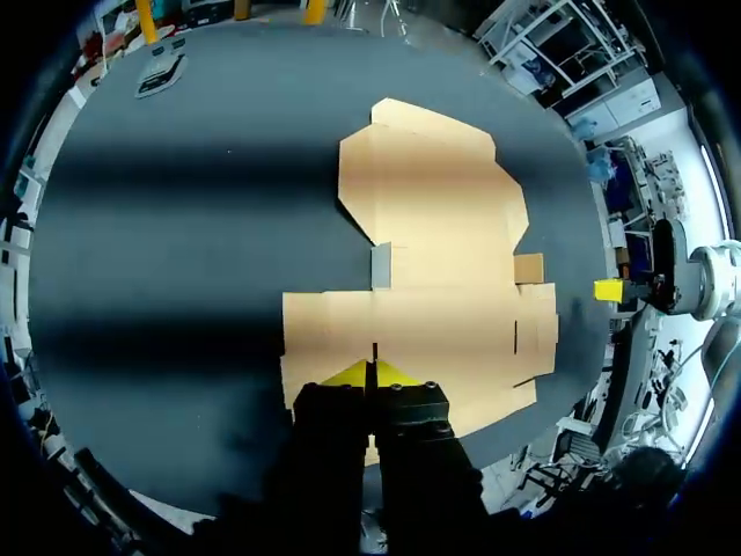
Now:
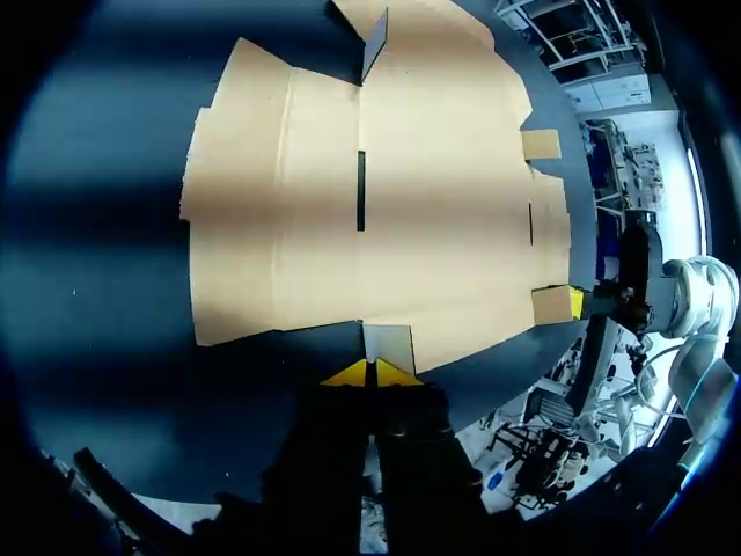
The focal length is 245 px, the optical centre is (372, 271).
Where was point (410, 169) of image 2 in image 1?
[408, 342]
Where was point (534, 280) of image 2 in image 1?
[519, 377]
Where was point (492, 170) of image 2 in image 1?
[478, 313]
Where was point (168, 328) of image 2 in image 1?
[272, 436]
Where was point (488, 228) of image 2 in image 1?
[469, 360]
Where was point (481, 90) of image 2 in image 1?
[476, 234]
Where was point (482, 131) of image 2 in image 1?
[472, 281]
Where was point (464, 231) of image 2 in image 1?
[448, 368]
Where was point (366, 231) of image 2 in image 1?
hidden
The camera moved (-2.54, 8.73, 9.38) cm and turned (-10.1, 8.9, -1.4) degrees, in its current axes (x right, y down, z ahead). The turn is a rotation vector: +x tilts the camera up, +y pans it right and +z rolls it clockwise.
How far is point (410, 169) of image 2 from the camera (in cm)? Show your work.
Same point in image 1: (408, 342)
Lens distortion: too large to triangulate
Depth by eye ≈ 13.5 cm
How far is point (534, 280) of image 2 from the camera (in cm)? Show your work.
Same point in image 1: (519, 377)
Lens distortion: too large to triangulate
Depth by eye ≈ 21.7 cm
